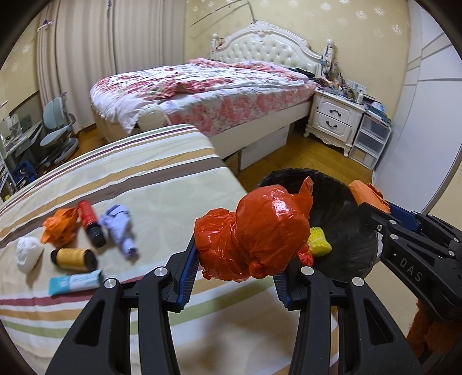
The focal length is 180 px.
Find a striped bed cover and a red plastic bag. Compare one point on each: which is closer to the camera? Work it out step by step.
Striped bed cover: at (169, 175), depth ≈ 24.3 cm
Red plastic bag: at (255, 240), depth ≈ 7.3 cm
Comparison: 7.3 < 24.3
Closer to the camera: red plastic bag
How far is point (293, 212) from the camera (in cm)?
6.9
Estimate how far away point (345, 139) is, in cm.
145.9
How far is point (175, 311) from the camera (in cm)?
6.3
